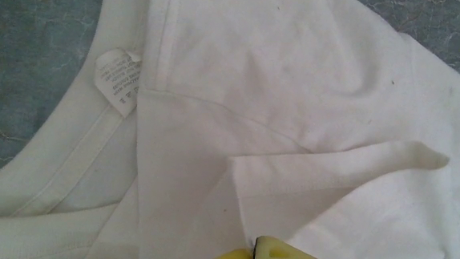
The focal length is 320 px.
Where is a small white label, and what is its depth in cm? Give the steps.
Location: (119, 66)
Edge pixels: (113, 105), (120, 48)
Span in the image = sqrt((120 - 113)^2 + (105 - 48)^2) = 57 px
Actual span ≈ 2.8 cm
Depth = focal length * actual span / span in the image = 320 * 2.8 / 57 = 15.7 cm
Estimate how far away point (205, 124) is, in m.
0.17
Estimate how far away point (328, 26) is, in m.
0.17
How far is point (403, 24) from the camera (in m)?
0.21
